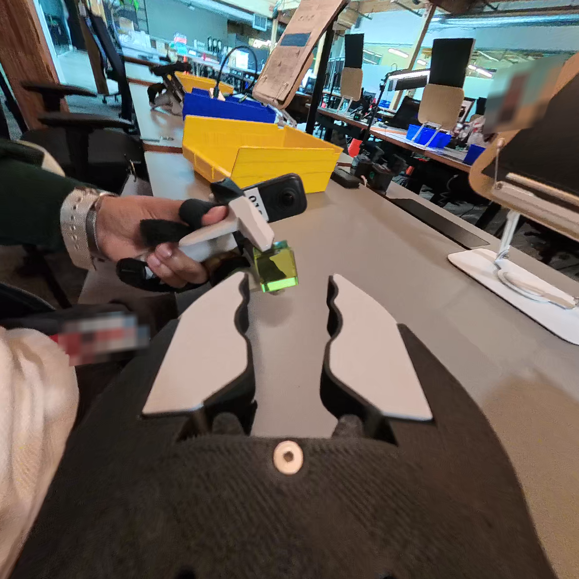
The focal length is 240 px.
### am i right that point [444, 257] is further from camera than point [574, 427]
yes

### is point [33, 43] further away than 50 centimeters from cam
yes

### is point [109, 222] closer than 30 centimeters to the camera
yes

